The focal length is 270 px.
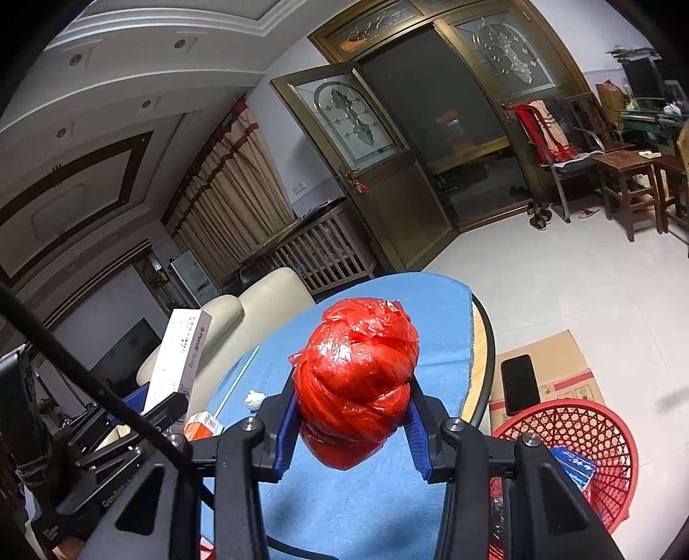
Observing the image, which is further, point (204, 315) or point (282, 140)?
point (282, 140)

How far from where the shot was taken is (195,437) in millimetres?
509

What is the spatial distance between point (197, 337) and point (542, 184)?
276.8cm

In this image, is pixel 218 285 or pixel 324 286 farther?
pixel 218 285

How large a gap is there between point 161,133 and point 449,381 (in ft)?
12.214

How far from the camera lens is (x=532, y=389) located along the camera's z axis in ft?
1.384

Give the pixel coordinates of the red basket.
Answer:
(603, 430)

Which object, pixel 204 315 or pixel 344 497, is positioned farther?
pixel 344 497

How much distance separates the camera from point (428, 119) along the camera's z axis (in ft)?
6.718

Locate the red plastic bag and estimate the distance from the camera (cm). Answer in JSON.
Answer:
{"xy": [355, 379], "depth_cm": 8.7}

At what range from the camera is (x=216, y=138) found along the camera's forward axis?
2.720 m

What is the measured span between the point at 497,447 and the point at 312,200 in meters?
3.183

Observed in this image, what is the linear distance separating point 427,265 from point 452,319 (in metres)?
1.941

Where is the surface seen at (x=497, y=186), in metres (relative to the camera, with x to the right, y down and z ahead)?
(1.565, -1.231, 2.272)

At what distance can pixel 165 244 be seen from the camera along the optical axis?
402.8 cm

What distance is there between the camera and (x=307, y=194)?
9.596ft

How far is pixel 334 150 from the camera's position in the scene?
1.818 metres

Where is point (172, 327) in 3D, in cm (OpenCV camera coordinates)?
(-15.7, 2.1, 19.8)

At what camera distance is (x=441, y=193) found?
7.788 feet
